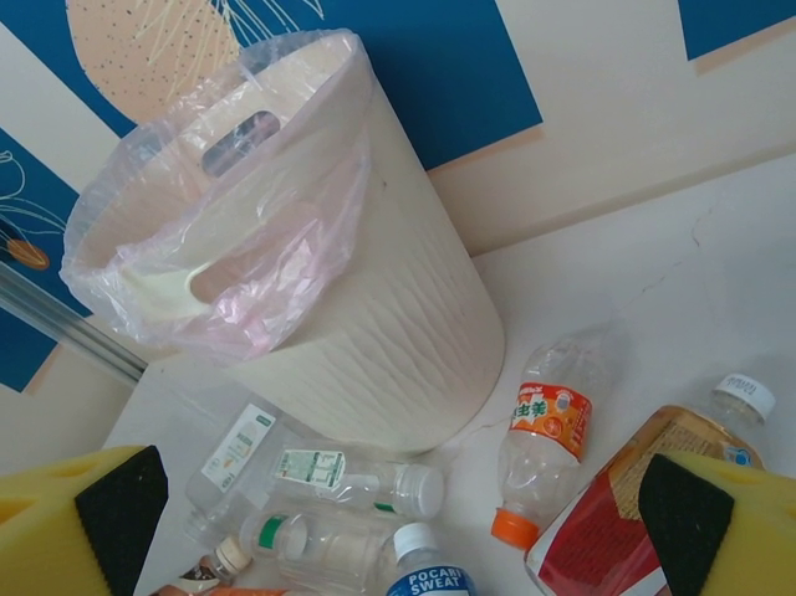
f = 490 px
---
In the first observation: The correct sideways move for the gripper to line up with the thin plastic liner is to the left.
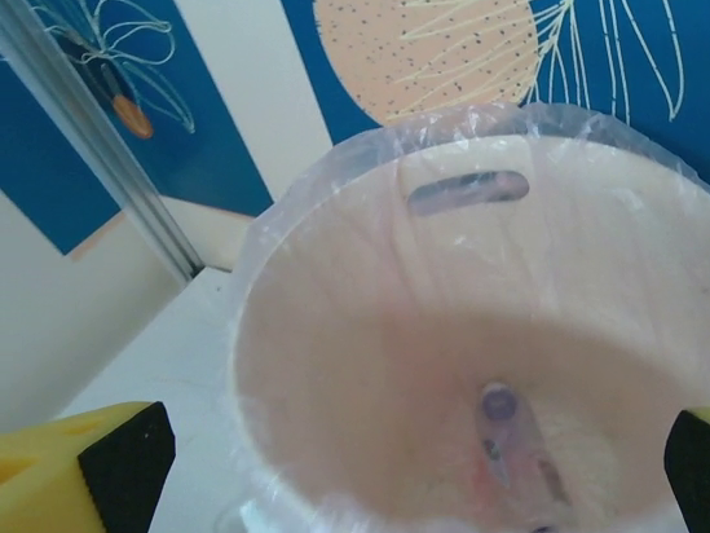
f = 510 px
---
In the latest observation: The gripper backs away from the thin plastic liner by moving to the left.
